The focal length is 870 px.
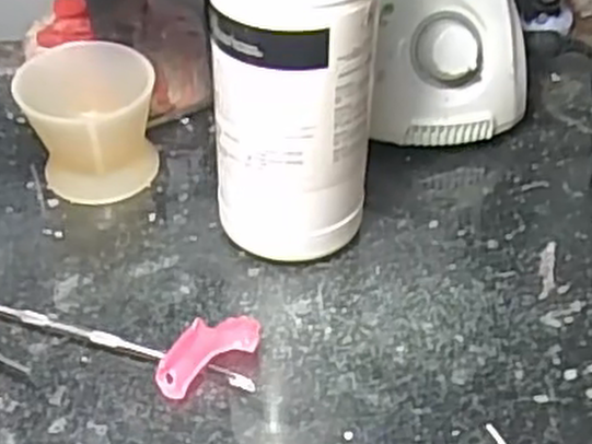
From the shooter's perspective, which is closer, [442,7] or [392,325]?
[392,325]

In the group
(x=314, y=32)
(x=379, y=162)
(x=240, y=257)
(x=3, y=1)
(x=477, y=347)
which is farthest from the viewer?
(x=3, y=1)

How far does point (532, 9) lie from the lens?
555 mm

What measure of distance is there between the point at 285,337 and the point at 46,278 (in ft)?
0.360

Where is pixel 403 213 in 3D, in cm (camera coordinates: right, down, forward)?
(5.3, -0.4, 43.1)

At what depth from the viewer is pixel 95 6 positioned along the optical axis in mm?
451

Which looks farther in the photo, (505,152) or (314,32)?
(505,152)

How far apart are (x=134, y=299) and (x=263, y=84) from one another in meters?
0.112

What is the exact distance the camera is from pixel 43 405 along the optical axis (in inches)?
13.36

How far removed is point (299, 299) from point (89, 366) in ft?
0.303

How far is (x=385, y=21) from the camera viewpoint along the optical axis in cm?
44.7

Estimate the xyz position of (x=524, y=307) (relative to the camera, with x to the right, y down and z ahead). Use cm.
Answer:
(10.2, 3.8, 38.3)

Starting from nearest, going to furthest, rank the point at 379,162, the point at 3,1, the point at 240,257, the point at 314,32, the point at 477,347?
the point at 314,32 < the point at 477,347 < the point at 240,257 < the point at 379,162 < the point at 3,1

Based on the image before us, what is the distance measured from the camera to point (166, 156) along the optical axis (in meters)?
0.460

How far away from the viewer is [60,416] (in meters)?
0.336

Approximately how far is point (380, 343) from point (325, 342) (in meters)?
0.023

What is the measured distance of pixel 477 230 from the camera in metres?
0.422

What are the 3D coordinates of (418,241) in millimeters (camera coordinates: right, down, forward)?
(59, 9, 416)

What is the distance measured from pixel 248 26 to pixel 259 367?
0.443 feet

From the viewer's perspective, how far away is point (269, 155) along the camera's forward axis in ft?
1.176

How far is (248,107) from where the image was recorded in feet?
1.156

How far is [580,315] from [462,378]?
6.8cm

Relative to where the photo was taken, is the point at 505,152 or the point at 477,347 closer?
the point at 477,347
